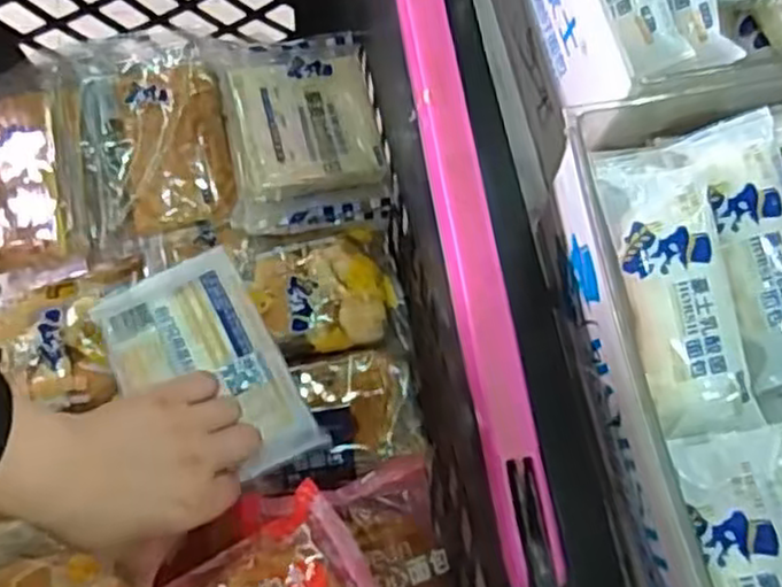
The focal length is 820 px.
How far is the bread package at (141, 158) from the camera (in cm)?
61.8
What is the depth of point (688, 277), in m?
0.337
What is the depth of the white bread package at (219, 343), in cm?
51.8
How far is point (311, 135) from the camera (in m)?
0.558
